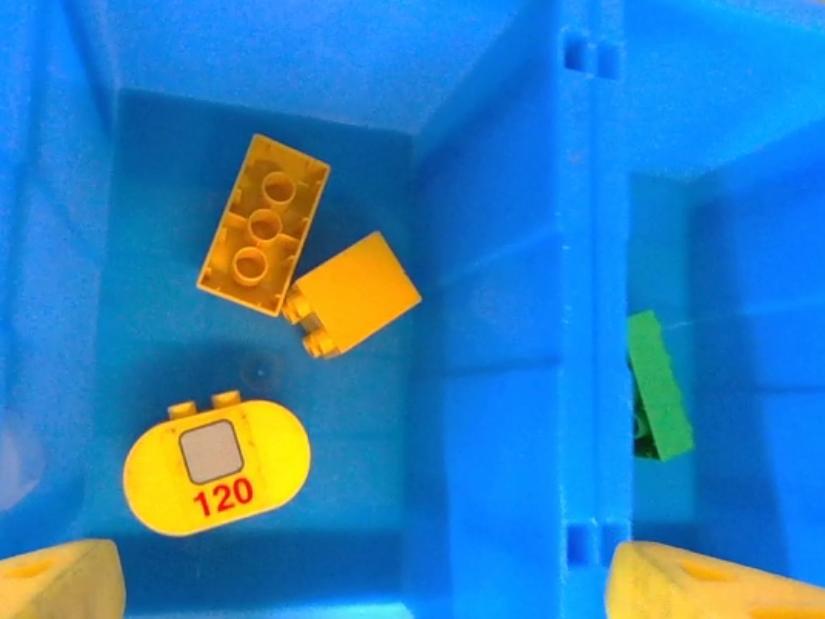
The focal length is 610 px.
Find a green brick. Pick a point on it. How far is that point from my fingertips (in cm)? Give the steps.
Where the fingertips would meet: at (364, 533), depth ≈ 9.5 cm
Green brick: at (662, 430), depth ≈ 25.8 cm
Ahead = object depth − fingertip depth = 25.8 − 9.5 = 16.3 cm
Right of the fingertips ≈ 13.0 cm
Down from the fingertips ≈ 0.7 cm
Straight-line distance = √(ahead² + right² + down²) = √(16.3² + 13.0² + 0.7²) = 20.9 cm
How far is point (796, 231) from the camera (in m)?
0.26
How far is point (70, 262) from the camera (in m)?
0.18
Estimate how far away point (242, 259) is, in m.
0.23
